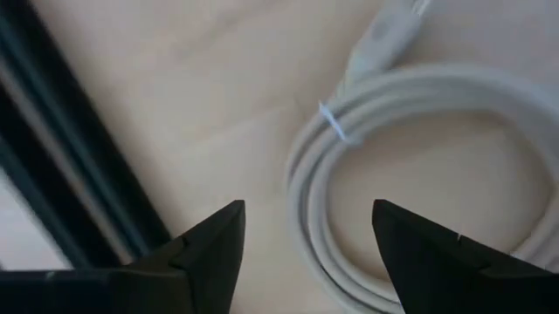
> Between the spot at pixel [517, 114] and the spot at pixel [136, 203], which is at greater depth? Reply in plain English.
The spot at pixel [136, 203] is the more distant one.
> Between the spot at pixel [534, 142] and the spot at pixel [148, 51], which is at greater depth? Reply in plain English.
The spot at pixel [148, 51] is the more distant one.
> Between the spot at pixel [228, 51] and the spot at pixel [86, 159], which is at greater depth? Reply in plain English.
The spot at pixel [86, 159] is the more distant one.
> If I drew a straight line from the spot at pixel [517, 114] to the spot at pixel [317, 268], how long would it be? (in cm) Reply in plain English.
approx 11.6 cm
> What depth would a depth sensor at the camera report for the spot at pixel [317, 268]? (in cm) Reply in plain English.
Estimated at 15.7 cm.
